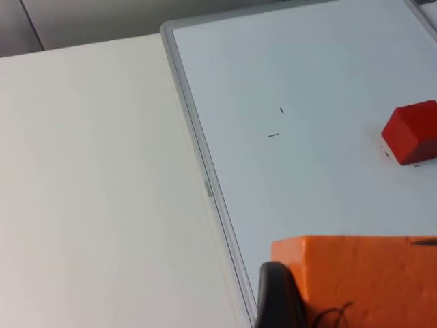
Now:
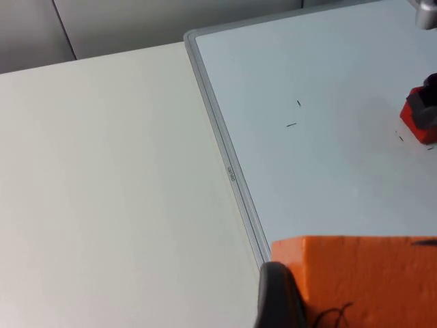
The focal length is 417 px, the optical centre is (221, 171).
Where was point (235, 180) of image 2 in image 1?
[212, 195]
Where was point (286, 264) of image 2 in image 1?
on the gripper
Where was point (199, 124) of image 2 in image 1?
[175, 131]
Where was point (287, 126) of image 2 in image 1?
[269, 136]
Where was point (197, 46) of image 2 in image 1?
[175, 40]
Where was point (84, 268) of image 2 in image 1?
[48, 293]
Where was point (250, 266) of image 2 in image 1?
[225, 293]
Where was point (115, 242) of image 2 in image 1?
[82, 264]
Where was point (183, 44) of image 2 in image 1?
[159, 36]
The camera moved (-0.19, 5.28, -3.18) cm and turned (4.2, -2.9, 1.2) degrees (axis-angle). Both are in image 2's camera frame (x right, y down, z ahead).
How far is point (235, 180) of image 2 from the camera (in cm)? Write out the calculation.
Same point in image 1: (212, 195)
Lens distortion: small
Corrected for the turn = (212, 195) rotated by (-4.2, 2.9, -1.2) degrees = (234, 226)
Shift in y = 226 − 180 = 46 px
Pixels from centre = 226 − 171 = 55 px
Depth = (focal length × move down − pixels from centre × move ahead) / shift = (417 × 5.28 − 55 × (-3.18)) / 46 = (2201.76 − (-174.9)) / 46 = 2376.66 / 46 = 51.7 cm
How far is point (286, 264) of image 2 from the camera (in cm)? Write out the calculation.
Same point in image 1: it moves with the camera, so can't triangulate
Depth ≈ 11.5 cm
